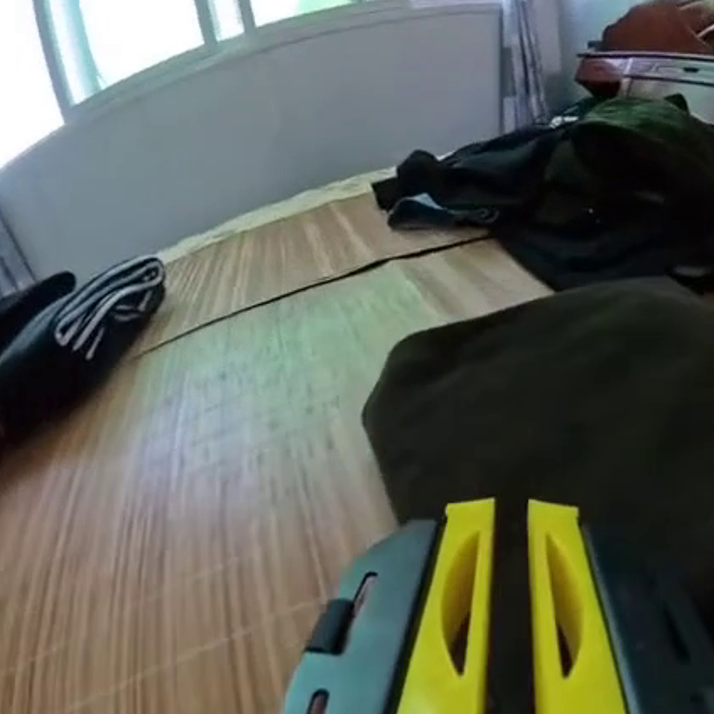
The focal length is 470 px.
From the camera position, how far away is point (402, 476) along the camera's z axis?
387 millimetres

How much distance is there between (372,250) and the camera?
3.503 feet

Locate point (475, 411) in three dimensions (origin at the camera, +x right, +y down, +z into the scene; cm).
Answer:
(10.1, 4.5, 40.5)

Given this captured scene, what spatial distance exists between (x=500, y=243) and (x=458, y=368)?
22.15 inches

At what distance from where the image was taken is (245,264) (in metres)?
1.295

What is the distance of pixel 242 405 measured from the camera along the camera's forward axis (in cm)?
66.8

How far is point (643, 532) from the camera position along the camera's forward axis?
25.1 cm

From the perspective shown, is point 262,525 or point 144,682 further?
point 262,525

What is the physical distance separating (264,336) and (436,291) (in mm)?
296

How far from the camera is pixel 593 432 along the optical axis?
332mm

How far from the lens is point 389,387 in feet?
1.578

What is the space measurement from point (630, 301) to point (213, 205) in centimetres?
264.8

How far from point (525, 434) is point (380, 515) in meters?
0.153

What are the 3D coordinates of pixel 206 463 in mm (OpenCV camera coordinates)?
(-188, 119, 582)

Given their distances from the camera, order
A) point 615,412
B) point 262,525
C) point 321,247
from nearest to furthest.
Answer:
point 615,412 < point 262,525 < point 321,247

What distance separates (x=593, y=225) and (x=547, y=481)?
0.657m

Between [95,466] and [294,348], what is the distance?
1.157 ft

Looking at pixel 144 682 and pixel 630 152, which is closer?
pixel 144 682

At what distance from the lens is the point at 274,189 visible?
2739mm

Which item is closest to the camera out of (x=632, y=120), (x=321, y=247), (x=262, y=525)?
(x=262, y=525)

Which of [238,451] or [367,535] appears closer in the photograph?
[367,535]

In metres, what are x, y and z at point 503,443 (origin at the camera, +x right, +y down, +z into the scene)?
(0.116, 0.066, 0.364)

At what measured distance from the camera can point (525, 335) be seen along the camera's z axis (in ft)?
1.454
